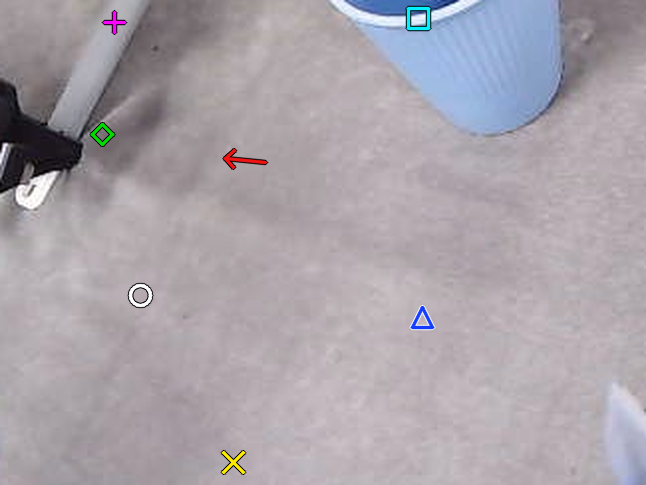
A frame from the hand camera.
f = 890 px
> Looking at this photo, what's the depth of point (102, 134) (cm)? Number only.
47.9
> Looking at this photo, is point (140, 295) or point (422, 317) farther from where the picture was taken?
point (140, 295)
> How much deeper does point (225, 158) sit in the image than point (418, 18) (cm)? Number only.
14.6
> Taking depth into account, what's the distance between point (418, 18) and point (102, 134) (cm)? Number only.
23.8
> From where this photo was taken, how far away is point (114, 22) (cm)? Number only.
48.2
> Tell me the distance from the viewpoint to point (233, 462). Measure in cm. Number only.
38.1
